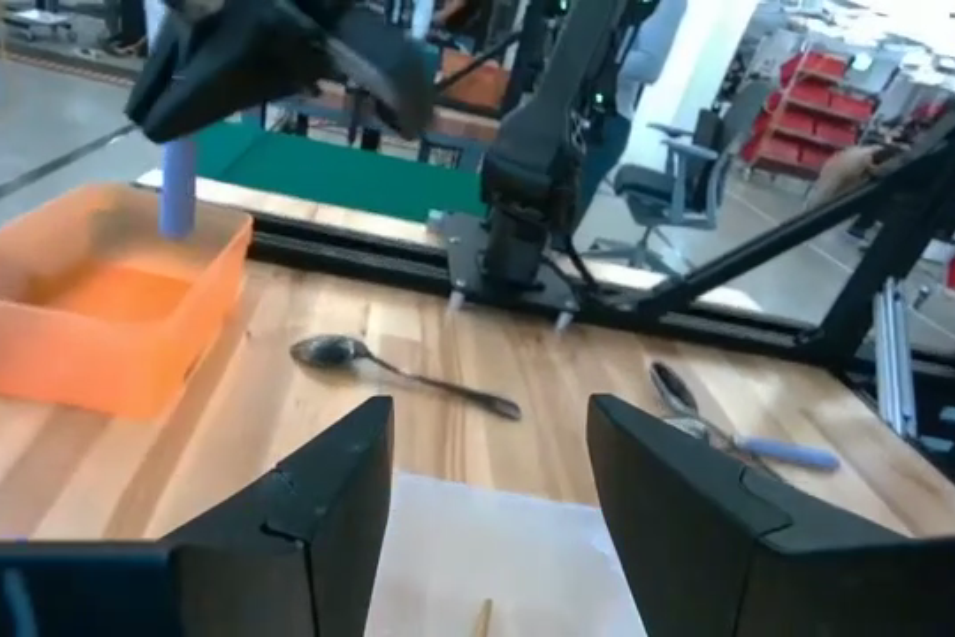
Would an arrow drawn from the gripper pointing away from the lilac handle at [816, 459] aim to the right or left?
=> Left.
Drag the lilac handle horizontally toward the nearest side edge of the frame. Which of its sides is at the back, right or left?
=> Left.
